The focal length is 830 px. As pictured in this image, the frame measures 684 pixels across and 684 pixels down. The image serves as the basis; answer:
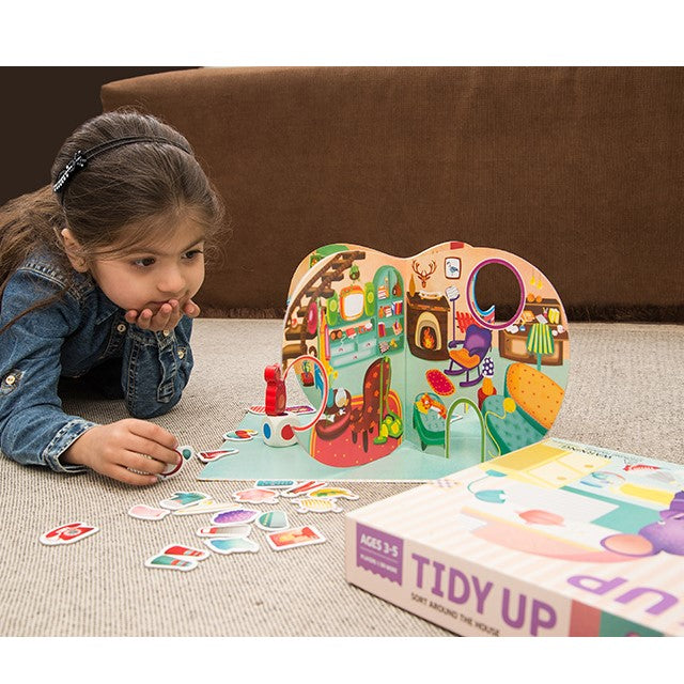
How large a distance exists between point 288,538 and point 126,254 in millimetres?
442

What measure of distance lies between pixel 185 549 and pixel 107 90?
65.0 inches

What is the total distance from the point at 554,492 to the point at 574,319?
1.26 metres

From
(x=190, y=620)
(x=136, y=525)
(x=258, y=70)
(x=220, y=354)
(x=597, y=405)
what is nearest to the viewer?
(x=190, y=620)

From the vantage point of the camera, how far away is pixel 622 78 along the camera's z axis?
1846 millimetres

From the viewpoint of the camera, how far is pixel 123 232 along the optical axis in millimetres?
1042

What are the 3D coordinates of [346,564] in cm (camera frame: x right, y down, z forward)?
(0, 19, 72)

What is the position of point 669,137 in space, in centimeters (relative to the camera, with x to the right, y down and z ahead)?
(73, -46, 185)

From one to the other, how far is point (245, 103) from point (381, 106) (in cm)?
34

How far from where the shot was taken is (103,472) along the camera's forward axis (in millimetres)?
963

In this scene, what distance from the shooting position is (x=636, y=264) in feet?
6.25

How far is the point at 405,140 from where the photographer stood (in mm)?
1955

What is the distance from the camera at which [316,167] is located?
2.02m

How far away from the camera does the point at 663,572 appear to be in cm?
62

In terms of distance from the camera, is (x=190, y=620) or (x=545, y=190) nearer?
(x=190, y=620)

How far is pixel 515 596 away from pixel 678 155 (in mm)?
1528

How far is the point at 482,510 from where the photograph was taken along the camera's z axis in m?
0.73

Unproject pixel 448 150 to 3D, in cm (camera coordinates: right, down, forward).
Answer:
(25, -45, 194)

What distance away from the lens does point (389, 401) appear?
1055 millimetres

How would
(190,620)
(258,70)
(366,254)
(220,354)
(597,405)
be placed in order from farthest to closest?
(258,70), (220,354), (597,405), (366,254), (190,620)

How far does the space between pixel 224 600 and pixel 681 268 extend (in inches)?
60.0

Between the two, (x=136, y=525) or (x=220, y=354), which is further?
(x=220, y=354)

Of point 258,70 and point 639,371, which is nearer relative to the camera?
point 639,371
